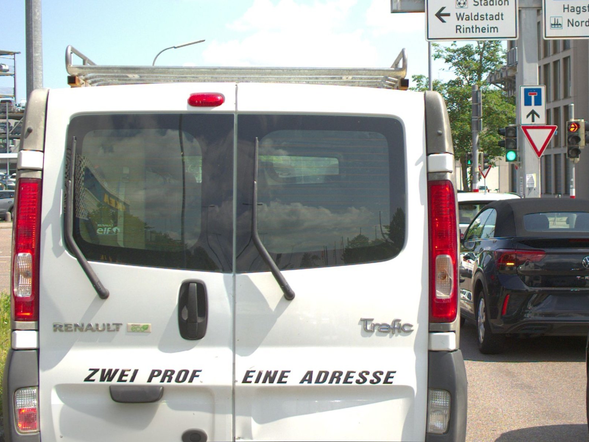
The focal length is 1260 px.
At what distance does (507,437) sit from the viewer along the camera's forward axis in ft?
26.3

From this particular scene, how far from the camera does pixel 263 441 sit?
486 centimetres

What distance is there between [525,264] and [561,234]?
16.7 inches

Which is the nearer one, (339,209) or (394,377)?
(394,377)

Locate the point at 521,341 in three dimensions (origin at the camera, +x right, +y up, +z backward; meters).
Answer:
(2.29, -1.21, -12.72)

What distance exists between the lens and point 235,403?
16.0 ft

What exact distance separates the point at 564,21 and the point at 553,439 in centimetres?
2169

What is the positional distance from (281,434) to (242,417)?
18 centimetres

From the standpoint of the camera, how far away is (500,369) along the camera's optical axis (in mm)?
11229

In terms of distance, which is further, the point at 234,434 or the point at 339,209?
the point at 339,209

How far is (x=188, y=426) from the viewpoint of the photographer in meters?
4.96

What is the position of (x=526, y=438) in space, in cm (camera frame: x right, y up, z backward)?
(148, -138, -804)

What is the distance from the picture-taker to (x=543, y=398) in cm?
957

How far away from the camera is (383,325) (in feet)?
16.1

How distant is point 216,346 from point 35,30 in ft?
29.1

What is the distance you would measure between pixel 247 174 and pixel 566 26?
24582 mm

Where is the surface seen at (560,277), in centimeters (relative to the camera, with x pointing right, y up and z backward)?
(243, -52, -1152)

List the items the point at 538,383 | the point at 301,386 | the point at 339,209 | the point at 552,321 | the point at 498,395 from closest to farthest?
1. the point at 301,386
2. the point at 339,209
3. the point at 498,395
4. the point at 538,383
5. the point at 552,321

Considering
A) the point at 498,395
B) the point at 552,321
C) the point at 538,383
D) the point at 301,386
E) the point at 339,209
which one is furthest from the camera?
the point at 552,321

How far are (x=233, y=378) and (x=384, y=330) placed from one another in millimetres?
610

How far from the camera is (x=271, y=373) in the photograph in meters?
4.89

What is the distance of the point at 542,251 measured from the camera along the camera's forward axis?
11.5 metres

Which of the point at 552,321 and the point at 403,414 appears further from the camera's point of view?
the point at 552,321
